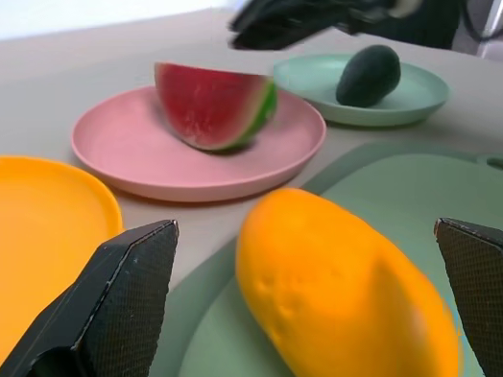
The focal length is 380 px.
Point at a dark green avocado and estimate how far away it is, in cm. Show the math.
Position in the image: (368, 73)
Endpoints: (350, 58), (384, 97)
Size in the image = √((384 − 350)² + (97 − 58)²) = 52 px
Physical size ≈ 5.2 cm
Distance from the camera = focal length × physical size ÷ size in the image = 380 × 5.2 ÷ 52 = 38.0 cm
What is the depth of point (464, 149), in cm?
32.5
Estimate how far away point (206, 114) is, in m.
0.285
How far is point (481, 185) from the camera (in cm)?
26.9
